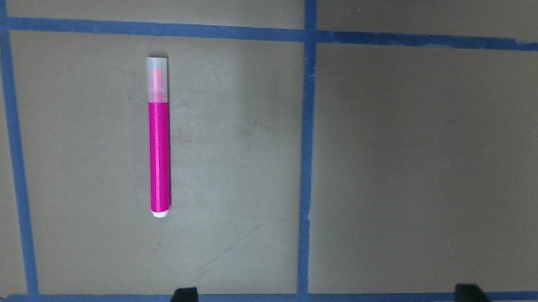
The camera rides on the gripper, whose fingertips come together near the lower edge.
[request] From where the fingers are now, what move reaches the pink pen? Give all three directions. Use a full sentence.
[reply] The displacement from the fingertips to the pink pen in the end-effector frame is 0.123 m left, 0.045 m up and 0.191 m forward.
